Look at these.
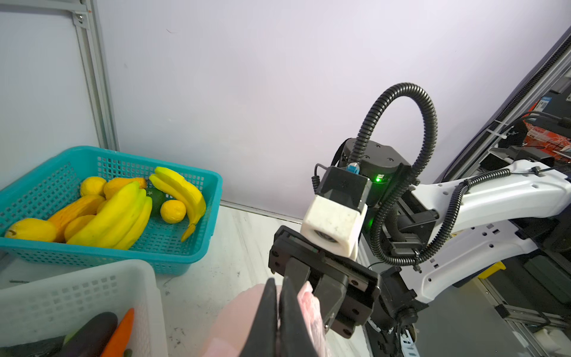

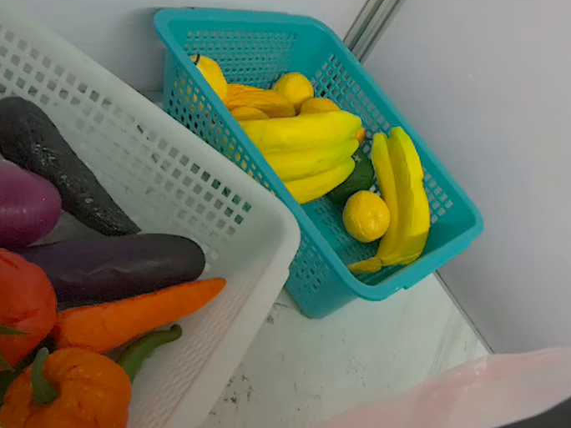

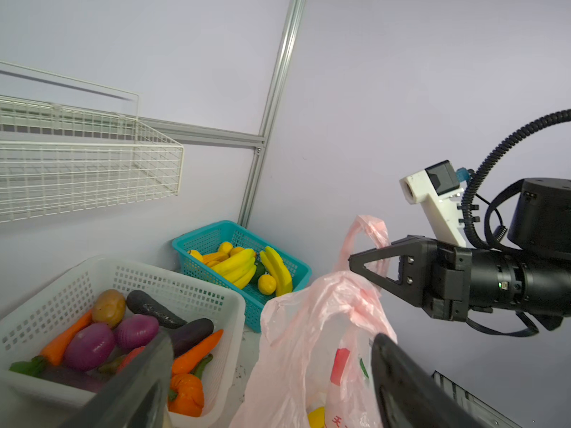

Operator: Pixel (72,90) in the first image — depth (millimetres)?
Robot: 439 mm.
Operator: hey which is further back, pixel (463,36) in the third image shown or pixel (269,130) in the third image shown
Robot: Pixel (269,130) in the third image shown.
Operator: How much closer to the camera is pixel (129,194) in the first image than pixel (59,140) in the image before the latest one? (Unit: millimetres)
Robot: 115 mm.
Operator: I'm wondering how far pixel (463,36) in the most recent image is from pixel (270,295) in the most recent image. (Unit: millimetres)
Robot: 763 mm.
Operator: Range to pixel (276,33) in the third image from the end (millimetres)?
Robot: 442 mm.
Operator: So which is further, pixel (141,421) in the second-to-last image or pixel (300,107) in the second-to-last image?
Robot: Pixel (300,107) in the second-to-last image.
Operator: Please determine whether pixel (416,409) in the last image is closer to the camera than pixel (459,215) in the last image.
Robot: Yes.
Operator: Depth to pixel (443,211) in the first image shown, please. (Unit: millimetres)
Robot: 246 mm.
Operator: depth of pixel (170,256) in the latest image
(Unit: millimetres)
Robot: 695 mm.
